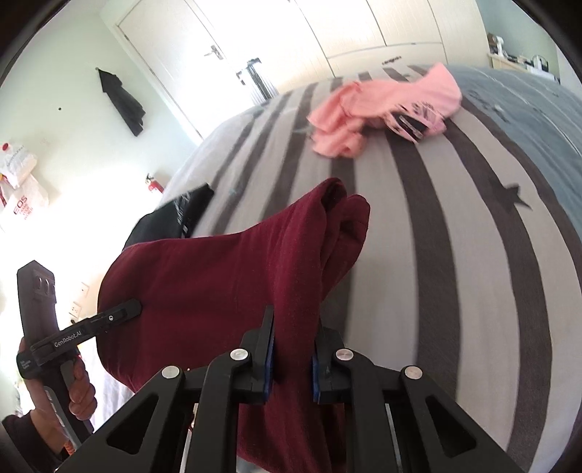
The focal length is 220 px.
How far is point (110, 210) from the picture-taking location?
1.36 m

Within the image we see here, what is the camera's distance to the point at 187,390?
0.06 metres

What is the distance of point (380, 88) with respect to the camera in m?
0.30

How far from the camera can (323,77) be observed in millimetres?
1139

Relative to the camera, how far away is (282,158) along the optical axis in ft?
1.37

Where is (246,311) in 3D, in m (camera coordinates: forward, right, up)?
(0.172, -0.036, -0.060)

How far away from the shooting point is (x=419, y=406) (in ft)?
0.15

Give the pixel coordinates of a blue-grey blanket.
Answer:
(527,98)

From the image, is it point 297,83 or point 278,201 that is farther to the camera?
point 297,83

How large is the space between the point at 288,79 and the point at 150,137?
1484 mm

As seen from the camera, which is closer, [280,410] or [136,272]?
[280,410]

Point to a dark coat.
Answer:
(124,101)

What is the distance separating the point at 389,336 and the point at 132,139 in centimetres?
231.3

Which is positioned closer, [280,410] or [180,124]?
[280,410]

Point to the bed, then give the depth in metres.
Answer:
(455, 255), 0.168 metres

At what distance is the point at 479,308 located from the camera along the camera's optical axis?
0.13m

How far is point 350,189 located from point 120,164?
2.02m

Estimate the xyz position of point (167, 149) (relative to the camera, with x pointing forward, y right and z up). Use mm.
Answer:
(1950, -1275, 919)

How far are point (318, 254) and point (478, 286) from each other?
154mm

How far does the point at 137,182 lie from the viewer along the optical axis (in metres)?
1.63

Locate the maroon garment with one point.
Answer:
(225, 276)
